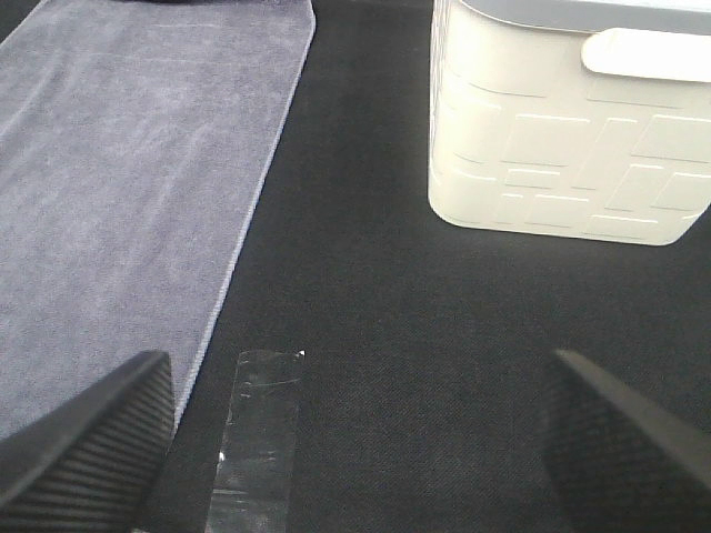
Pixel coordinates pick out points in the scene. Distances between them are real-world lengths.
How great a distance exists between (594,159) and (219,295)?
285 millimetres

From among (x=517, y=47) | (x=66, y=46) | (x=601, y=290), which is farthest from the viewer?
(x=66, y=46)

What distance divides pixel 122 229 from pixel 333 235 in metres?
0.170

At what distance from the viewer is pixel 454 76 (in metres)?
0.363

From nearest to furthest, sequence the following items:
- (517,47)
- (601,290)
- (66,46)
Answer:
(517,47), (601,290), (66,46)

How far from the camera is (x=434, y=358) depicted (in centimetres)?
38.8

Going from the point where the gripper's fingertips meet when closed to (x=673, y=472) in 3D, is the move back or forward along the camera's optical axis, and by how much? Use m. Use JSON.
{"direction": "back", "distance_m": 0.045}

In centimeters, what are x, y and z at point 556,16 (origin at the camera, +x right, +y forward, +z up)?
(11.0, 31.0, 12.8)

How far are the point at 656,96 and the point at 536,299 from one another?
0.529ft

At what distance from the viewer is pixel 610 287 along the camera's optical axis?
0.432 metres

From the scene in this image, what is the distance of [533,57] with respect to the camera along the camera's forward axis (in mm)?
329

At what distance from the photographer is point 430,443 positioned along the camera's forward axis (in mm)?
350

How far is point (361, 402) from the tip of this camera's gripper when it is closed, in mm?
255

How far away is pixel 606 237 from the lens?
454 mm

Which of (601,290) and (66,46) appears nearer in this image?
(601,290)

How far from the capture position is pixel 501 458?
346 millimetres

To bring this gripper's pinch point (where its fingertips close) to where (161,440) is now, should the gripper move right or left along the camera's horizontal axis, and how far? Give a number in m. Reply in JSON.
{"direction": "left", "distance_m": 0.039}

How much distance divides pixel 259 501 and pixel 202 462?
0.139 feet

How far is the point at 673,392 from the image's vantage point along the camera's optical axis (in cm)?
37.8

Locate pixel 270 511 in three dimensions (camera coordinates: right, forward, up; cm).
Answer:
(-4.9, 32.3, -15.2)

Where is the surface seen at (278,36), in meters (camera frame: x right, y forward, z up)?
(-0.088, 0.637, 0.241)

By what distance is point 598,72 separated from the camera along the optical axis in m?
0.331

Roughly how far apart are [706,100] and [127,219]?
16.53 inches

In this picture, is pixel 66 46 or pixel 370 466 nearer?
pixel 370 466

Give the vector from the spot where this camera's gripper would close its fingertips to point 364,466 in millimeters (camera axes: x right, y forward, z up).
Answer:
(5, 219, -102)

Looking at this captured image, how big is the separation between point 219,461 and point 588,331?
26.9cm

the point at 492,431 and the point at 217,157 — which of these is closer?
the point at 492,431
